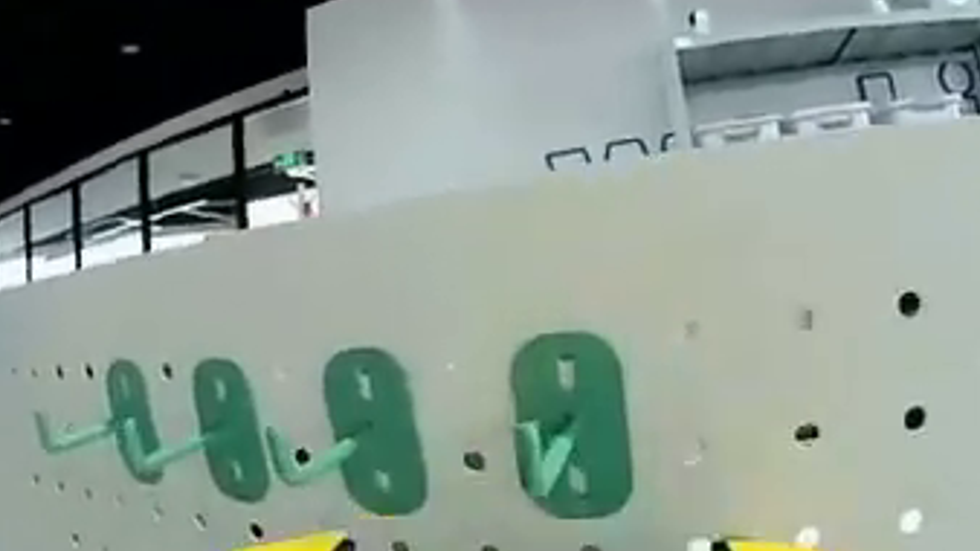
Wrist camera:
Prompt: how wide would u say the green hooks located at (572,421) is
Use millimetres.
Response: Approx. 25 millimetres

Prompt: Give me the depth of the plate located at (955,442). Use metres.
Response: Approx. 0.110 metres

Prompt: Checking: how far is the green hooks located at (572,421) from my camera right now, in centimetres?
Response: Approx. 13.5 centimetres

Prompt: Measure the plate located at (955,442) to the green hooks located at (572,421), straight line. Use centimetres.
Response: Approx. 9.1 centimetres

